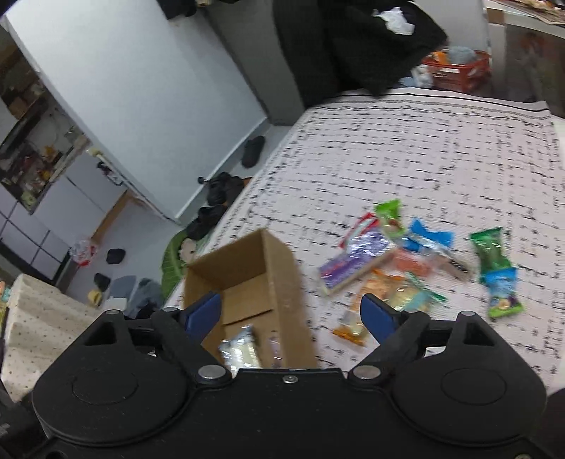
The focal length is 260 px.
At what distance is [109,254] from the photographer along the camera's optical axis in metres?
1.611

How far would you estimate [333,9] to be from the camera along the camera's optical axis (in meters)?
0.459

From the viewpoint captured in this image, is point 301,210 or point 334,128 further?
point 334,128

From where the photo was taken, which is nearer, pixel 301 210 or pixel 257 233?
pixel 257 233

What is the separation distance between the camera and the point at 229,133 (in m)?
1.542

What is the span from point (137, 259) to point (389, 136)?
1639 millimetres

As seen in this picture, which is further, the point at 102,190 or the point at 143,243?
the point at 102,190

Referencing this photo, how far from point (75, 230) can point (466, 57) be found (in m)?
2.886

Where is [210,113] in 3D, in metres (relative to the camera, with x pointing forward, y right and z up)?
(1.399, -0.471, 0.701)

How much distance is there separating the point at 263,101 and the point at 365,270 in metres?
1.597

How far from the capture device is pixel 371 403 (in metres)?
0.046

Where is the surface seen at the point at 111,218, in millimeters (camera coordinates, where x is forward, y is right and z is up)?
(2095, -1701, 131)

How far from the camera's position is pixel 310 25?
19.03 inches

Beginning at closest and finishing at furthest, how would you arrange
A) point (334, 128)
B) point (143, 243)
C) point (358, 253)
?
1. point (358, 253)
2. point (334, 128)
3. point (143, 243)

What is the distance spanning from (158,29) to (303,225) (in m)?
1.400

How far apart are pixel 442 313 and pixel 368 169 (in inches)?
11.48

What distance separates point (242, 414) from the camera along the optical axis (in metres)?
0.044

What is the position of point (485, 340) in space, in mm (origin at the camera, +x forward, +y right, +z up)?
(64, 64, -36)

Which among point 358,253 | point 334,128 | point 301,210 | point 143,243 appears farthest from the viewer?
point 143,243

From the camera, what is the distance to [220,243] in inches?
20.99

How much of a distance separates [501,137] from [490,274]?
0.296m

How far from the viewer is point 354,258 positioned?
13.72 inches

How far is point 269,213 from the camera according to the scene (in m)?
0.520
